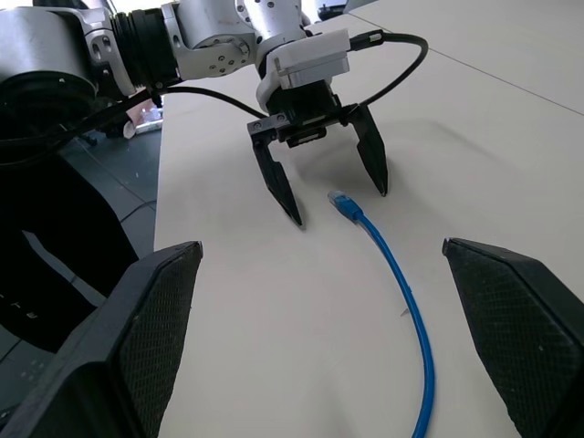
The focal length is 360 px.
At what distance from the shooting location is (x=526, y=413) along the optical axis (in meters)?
0.068

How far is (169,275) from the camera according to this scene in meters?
0.079

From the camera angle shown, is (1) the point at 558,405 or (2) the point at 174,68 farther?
(2) the point at 174,68

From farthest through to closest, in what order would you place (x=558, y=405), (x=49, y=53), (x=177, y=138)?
(x=177, y=138) > (x=49, y=53) > (x=558, y=405)

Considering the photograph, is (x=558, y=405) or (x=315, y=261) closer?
(x=558, y=405)

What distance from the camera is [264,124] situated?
0.288 meters

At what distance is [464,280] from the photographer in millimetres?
93

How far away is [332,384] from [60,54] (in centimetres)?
28.2

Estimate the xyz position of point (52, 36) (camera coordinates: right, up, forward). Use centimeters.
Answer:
(-16.6, 12.8, 24.9)

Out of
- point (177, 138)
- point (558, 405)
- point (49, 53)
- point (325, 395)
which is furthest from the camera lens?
point (177, 138)

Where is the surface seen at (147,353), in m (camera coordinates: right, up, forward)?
(-0.026, -0.025, 0.066)

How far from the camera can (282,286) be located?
0.245 metres

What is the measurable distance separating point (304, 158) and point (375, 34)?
0.407 feet

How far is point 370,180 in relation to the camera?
12.12 inches

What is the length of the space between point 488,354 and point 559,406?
0.021m

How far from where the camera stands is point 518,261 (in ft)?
0.247

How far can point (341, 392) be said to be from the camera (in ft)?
0.611

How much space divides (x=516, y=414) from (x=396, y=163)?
26.5 centimetres

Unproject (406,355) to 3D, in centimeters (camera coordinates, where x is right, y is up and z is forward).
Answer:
(6.3, -7.3, 19.3)

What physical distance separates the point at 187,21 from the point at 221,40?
2.9cm

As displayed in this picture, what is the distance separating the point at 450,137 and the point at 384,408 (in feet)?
0.810

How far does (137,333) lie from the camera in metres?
0.062

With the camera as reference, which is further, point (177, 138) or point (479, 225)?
point (177, 138)
